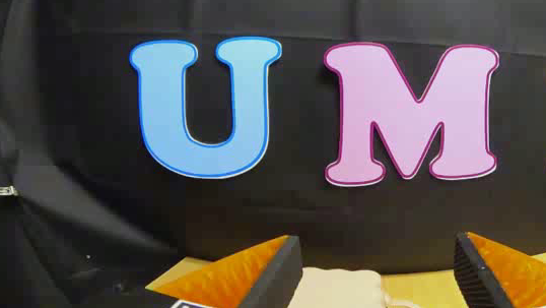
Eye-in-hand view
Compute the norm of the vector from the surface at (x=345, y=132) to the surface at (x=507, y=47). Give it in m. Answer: Just about 0.400m.
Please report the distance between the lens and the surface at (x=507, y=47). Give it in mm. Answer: I'd estimate 512mm.
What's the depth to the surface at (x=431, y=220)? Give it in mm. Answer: 636mm.
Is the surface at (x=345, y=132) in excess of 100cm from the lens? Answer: No
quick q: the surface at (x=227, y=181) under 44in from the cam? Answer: Yes
